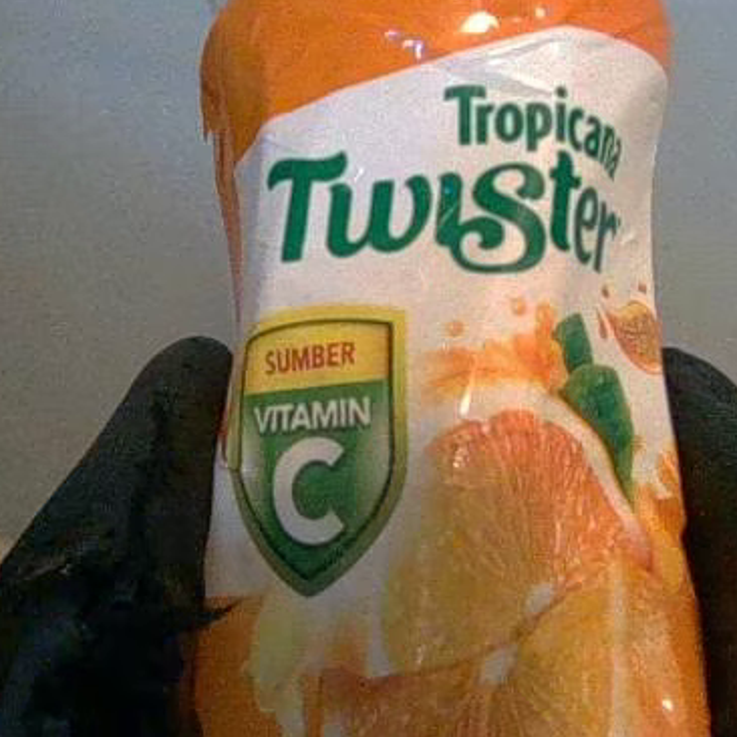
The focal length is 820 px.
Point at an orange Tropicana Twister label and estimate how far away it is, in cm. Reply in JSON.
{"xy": [450, 446], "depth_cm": 6.6}
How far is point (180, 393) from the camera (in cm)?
8.2
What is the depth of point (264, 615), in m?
0.07
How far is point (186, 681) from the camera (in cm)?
6.6
